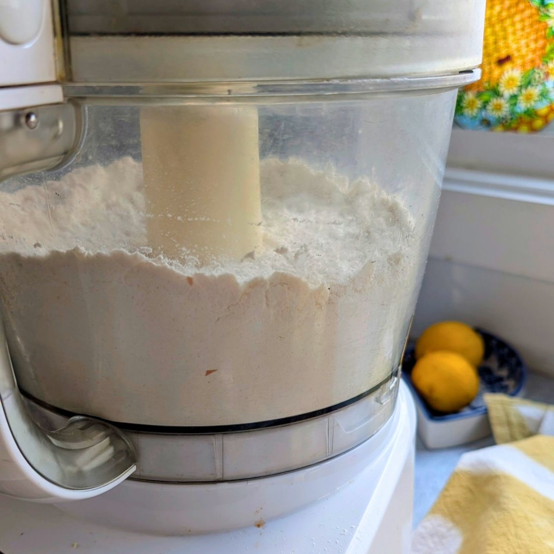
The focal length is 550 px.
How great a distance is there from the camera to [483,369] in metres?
0.69

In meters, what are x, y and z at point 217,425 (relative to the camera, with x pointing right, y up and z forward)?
(-0.03, -0.08, 0.29)

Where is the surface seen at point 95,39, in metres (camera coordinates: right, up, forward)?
(-0.07, 0.09, 0.21)

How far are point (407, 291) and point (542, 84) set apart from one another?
51 cm

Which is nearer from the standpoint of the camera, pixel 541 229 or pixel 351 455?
pixel 351 455

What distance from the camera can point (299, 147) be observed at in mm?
255

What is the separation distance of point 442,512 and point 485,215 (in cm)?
36

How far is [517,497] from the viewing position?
467 mm

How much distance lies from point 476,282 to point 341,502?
0.46 meters

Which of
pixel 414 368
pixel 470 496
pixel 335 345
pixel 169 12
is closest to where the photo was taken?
pixel 169 12

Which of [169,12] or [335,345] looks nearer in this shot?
[169,12]

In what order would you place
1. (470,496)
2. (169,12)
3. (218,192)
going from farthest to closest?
(470,496) > (218,192) > (169,12)

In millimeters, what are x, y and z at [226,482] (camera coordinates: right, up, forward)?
(-27, -111, 299)

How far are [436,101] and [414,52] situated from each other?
0.06 metres

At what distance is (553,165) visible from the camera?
2.18ft

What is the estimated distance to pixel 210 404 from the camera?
0.28 m

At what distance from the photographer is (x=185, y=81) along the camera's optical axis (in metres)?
0.21

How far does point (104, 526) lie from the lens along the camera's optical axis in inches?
12.4

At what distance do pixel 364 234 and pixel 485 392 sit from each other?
46 cm

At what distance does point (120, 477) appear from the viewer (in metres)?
0.28

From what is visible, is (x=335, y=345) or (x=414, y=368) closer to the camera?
(x=335, y=345)

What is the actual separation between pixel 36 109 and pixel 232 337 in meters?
0.13

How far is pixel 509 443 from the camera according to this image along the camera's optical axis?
54 cm
